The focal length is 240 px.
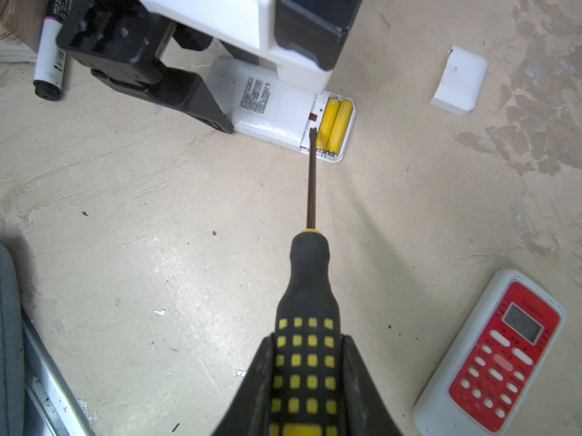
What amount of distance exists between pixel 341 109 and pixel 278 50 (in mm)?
100

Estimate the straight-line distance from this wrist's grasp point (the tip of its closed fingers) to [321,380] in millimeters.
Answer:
25

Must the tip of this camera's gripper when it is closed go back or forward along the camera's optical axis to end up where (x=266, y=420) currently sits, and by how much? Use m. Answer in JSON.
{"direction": "back", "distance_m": 0.034}

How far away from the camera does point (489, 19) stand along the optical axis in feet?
0.73

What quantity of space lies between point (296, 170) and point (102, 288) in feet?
0.59

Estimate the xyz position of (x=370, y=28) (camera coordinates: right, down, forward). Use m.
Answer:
(0.076, -0.169, 0.227)

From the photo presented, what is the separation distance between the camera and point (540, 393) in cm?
17.9

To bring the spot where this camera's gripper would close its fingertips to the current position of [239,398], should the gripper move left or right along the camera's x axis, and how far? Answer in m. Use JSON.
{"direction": "left", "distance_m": 0.017}

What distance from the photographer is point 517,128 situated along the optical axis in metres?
0.21

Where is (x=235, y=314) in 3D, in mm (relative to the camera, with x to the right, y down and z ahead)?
(-43, 71, 199)

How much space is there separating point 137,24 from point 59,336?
0.22 metres

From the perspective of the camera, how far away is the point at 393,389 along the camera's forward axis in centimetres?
18.5

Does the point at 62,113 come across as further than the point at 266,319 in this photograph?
Yes

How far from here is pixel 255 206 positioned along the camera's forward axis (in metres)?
0.21

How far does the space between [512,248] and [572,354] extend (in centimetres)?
8.7

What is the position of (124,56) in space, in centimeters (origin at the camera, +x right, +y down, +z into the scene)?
(-7.4, -6.8, 11.4)

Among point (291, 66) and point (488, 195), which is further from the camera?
point (488, 195)

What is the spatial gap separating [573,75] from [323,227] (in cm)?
27.1

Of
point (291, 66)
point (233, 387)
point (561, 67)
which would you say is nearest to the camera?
point (291, 66)

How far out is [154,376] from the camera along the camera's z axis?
7.70 inches

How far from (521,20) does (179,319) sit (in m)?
0.40

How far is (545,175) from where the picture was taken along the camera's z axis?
201 mm

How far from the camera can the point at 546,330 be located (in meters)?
0.17

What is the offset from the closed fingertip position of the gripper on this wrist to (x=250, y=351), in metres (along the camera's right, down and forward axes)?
(-0.035, 0.048, 0.099)

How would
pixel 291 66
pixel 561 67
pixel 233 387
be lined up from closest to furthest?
pixel 291 66 → pixel 233 387 → pixel 561 67

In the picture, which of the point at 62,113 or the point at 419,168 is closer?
the point at 419,168

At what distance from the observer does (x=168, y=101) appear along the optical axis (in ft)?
0.46
